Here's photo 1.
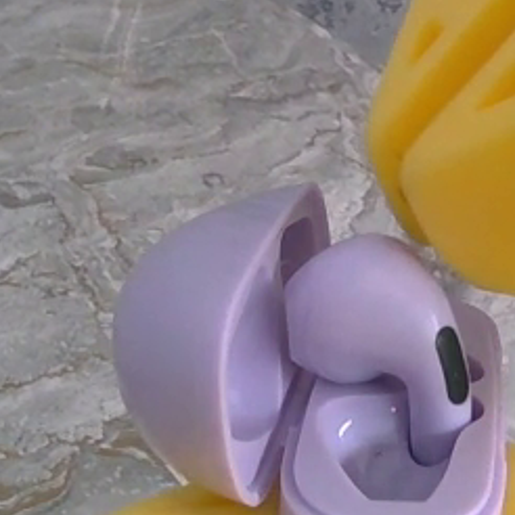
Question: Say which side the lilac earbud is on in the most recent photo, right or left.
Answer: right

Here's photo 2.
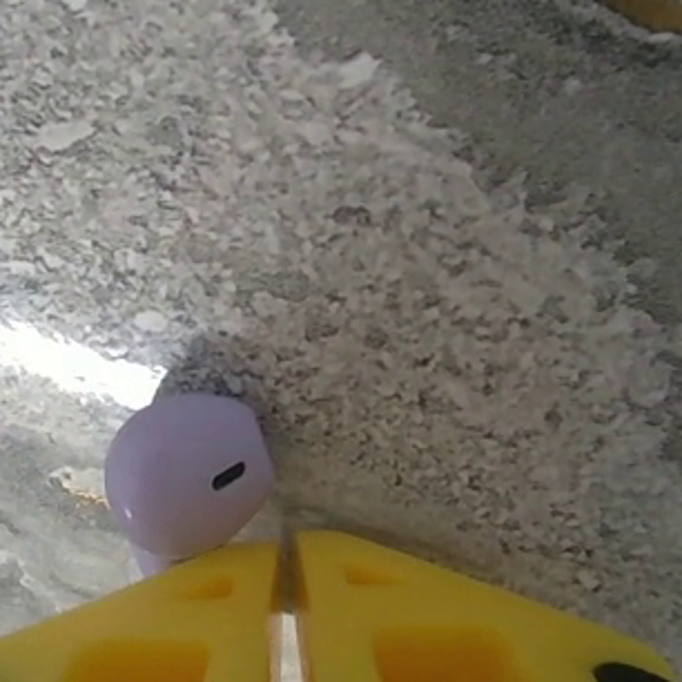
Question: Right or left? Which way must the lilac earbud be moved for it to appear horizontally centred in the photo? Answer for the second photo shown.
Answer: right

